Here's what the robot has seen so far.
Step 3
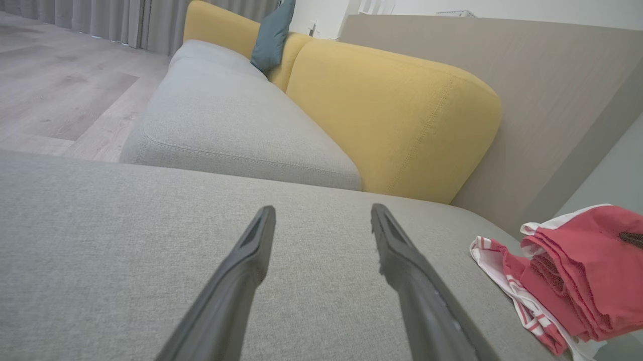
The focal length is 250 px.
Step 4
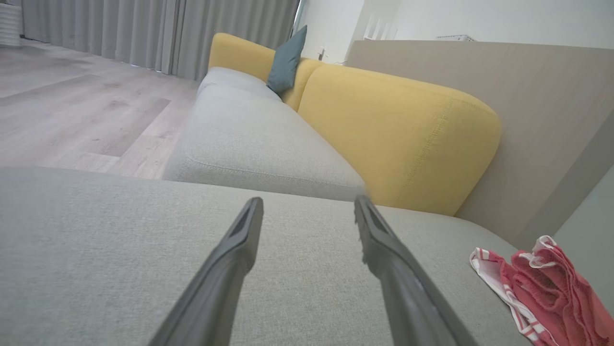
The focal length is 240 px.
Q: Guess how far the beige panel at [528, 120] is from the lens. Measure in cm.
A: 67.3 centimetres
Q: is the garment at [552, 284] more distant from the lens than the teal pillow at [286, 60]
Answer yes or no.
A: no
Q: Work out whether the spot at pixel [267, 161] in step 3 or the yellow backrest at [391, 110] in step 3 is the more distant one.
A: the yellow backrest at [391, 110] in step 3
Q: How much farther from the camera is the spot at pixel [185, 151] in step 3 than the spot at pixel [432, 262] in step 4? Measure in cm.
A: 10.4 centimetres
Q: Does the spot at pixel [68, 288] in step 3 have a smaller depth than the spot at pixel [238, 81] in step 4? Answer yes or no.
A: yes
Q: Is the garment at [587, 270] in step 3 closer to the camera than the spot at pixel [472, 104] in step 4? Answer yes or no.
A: yes
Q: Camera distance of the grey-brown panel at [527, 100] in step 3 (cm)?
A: 67.6 centimetres
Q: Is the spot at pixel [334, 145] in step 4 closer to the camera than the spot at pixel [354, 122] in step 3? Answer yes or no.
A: no
